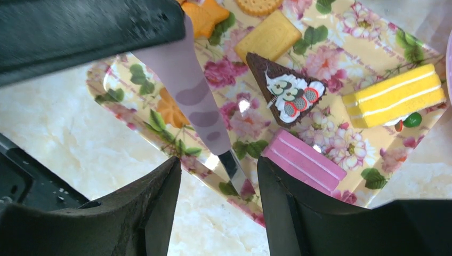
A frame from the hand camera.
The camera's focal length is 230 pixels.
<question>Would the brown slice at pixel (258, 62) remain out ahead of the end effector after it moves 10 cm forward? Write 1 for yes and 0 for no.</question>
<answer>0</answer>
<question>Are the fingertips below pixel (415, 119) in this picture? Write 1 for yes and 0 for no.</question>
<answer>1</answer>
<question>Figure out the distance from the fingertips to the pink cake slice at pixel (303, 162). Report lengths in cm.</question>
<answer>Roughly 8.4 cm</answer>
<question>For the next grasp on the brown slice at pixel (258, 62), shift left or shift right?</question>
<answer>Right</answer>
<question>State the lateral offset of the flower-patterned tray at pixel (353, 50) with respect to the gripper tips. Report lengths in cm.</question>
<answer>12.3 cm right</answer>
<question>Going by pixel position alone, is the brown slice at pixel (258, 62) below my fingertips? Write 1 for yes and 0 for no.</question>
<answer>0</answer>
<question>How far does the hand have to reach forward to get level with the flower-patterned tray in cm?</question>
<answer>Roughly 11.3 cm</answer>
